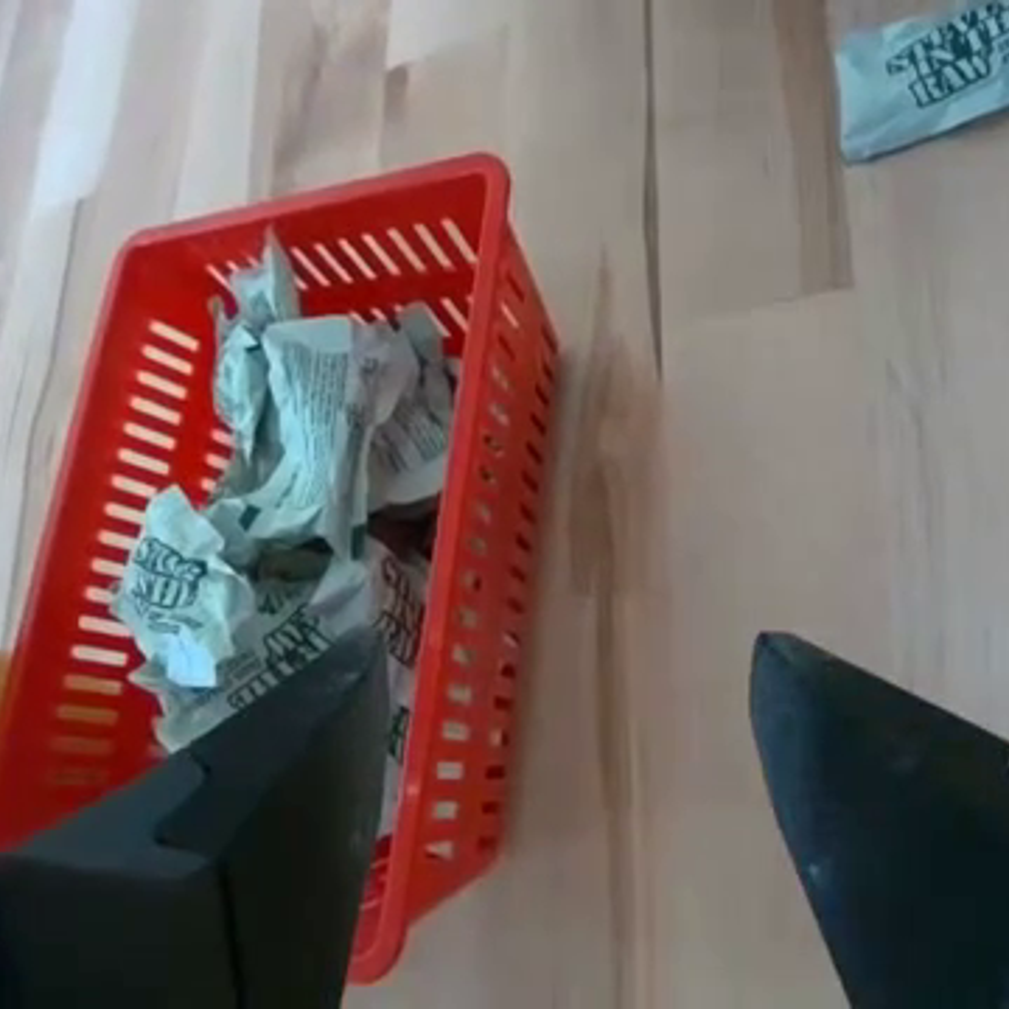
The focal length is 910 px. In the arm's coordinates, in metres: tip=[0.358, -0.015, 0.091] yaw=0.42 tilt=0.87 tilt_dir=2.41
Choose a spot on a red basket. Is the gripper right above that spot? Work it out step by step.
Red basket: pixel (399, 239)
Going straight down, the gripper lands at: (731, 767)
Offset right in the image ≈ -0.050 m
Offset up in the image ≈ 0.111 m
Image right, in the arm's axes = (cos(yaw), sin(yaw)) = (cos(0.42), sin(0.42)) = (0.913, 0.408)
Image up, in the arm's axes = (-sin(yaw), cos(yaw)) = (-0.408, 0.913)
Move = offset right × image right + offset up × image up = -0.050 × (0.913, 0.408) + 0.111 × (-0.408, 0.913) = (-0.091, 0.081) m
New position = tip + move = (0.358, -0.015) + (-0.091, 0.081) = (0.267, 0.066) m
Length of the move = √((-0.091)² + 0.081²) = 0.122 m
Lined up (within 0.02 m)? 0.122 ≥ 0.02, so no
